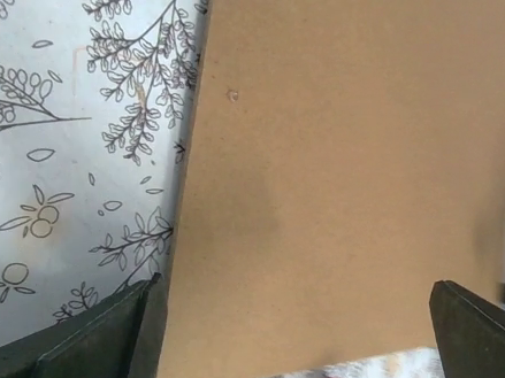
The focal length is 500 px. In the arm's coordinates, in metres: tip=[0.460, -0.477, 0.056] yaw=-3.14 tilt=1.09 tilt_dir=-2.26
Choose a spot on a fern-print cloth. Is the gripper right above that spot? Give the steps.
Fern-print cloth: pixel (9, 51)
Going straight down, the gripper lands at: (217, 269)
Gap right in the image ≈ -0.063 m
Gap up in the image ≈ 0.062 m
Image right, in the arm's axes = (cos(yaw), sin(yaw)) = (cos(-3.14), sin(-3.14)) = (-1.000, -0.002)
Image up, in the arm's axes = (-sin(yaw), cos(yaw)) = (0.002, -1.000)
Move = gap right * image right + gap up * image up = -0.063 * (-1.000, -0.002) + 0.062 * (0.002, -1.000) = (0.063, -0.062) m
New position = tip + move = (0.460, -0.477) + (0.063, -0.062) = (0.523, -0.539) m
Distance to move = sqrt(0.063^2 + (-0.062)^2) = 0.088 m
Lined up (within 0.02 m)? 0.088 >= 0.02, so no
